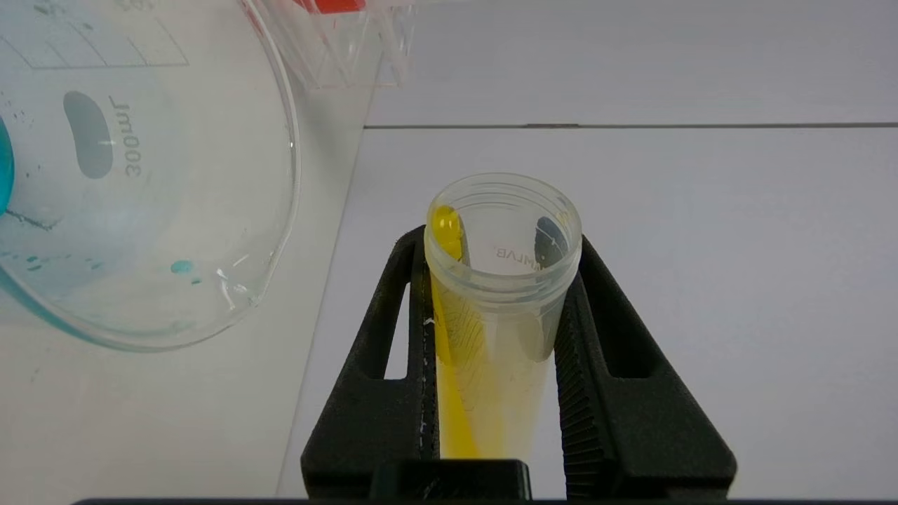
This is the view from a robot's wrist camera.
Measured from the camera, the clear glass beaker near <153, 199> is 205 mm away.
